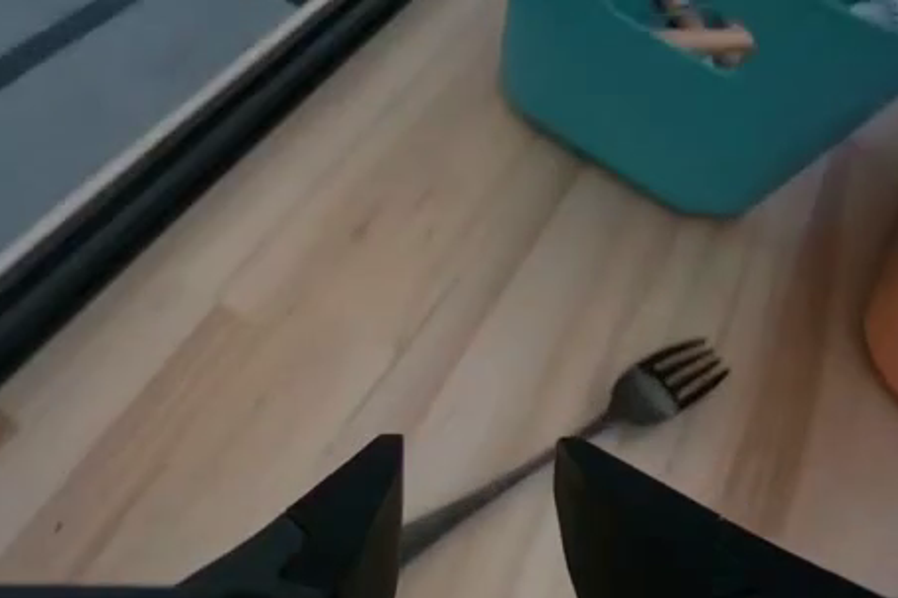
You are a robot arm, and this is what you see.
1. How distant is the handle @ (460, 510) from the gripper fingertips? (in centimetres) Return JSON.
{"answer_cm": 12.5}
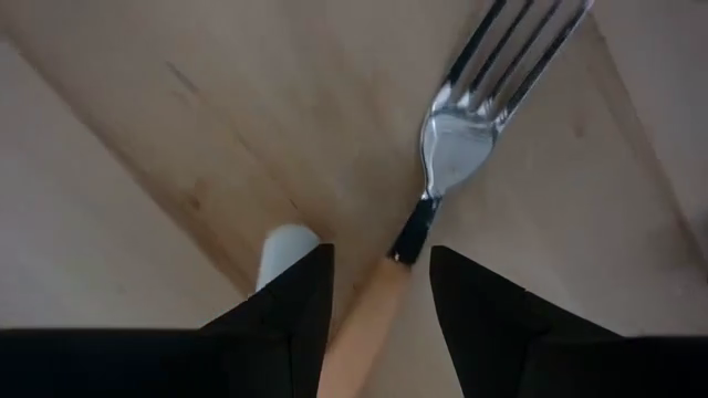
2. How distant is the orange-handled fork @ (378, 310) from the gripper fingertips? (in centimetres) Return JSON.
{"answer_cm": 2.0}
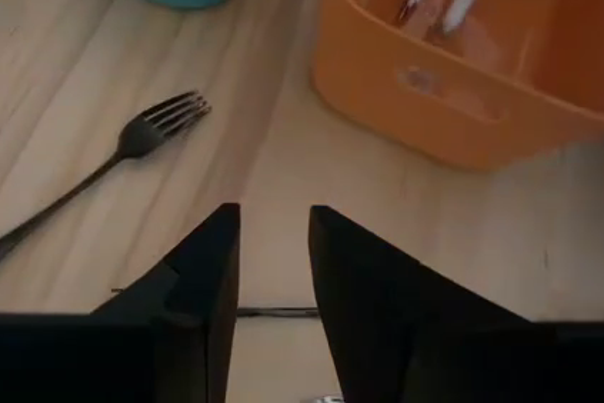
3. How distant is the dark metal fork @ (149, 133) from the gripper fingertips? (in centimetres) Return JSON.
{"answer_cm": 20.1}
